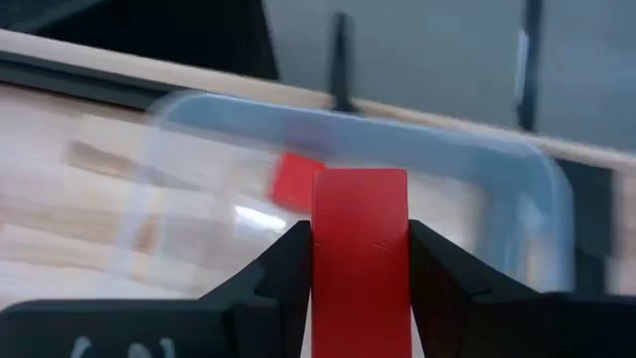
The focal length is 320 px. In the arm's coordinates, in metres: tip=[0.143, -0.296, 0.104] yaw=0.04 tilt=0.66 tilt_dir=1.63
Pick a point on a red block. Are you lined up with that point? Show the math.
Red block: at (360, 239)
Spot straight below the gripper: (353, 235)
Gap right in the picture ~ 0.001 m
Gap up in the picture ~ -0.003 m
Picture right, in the arm's axes = (cos(yaw), sin(yaw)) = (cos(0.04), sin(0.04)) = (0.999, 0.040)
Picture up, in the arm's axes = (-sin(yaw), cos(yaw)) = (-0.040, 0.999)
Move = gap right * picture right + gap up * picture up = 0.001 * (0.999, 0.040) + (-0.003) * (-0.040, 0.999) = (0.001, -0.003) m
Goal = tip + move = (0.143, -0.296) + (0.001, -0.003) = (0.144, -0.299) m
Distance to move = sqrt(0.001**2 + (-0.003)**2) = 0.003 m
Lined up (within 0.02 m)? 0.003 < 0.02, so yes
